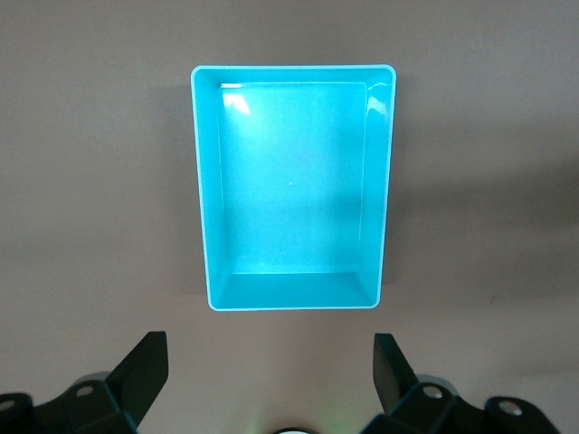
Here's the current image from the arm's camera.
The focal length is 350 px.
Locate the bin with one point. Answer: column 205, row 180
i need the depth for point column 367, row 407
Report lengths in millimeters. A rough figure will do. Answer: 674
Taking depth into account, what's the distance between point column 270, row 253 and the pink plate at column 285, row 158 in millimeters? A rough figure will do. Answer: no pink plate in view
